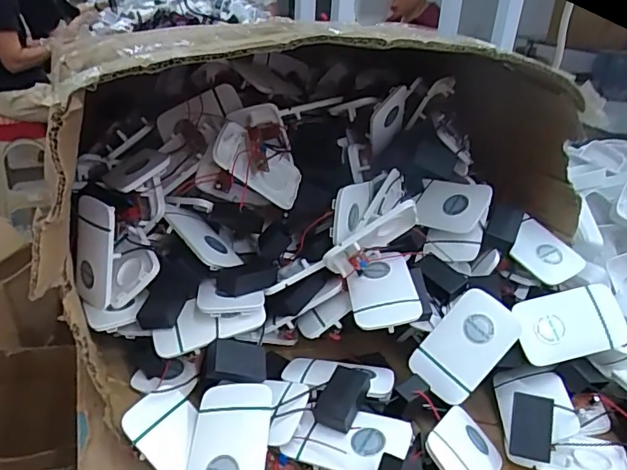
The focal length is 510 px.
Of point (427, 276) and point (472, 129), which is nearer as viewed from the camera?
point (427, 276)

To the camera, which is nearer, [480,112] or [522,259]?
[522,259]

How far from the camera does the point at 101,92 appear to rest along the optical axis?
65.4 centimetres

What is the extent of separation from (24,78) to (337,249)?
224.8 cm

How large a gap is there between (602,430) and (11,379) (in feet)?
3.925

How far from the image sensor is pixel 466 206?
0.519 meters

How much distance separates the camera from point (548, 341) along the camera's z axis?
1.504 feet

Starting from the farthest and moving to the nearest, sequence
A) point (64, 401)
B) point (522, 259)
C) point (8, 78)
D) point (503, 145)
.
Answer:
1. point (8, 78)
2. point (64, 401)
3. point (503, 145)
4. point (522, 259)

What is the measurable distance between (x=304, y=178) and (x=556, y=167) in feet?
0.836

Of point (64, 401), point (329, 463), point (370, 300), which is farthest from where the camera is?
point (64, 401)

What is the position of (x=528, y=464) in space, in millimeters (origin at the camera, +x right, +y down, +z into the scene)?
(172, 183, 410)

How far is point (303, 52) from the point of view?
0.665 metres

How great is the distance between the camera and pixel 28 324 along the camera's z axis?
1312 millimetres

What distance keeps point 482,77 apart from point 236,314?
41.8cm

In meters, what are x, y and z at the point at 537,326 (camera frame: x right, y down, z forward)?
(0.201, 0.082, 0.460)

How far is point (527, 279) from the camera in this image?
1.689 ft

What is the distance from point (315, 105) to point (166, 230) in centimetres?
21.8

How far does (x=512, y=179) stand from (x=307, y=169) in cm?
22.6

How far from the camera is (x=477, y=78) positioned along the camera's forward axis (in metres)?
0.630

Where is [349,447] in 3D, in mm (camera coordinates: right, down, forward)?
(27, 160, 385)

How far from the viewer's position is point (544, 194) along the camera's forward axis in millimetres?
525

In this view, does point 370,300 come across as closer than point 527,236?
Yes

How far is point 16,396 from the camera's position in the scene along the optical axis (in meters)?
1.174
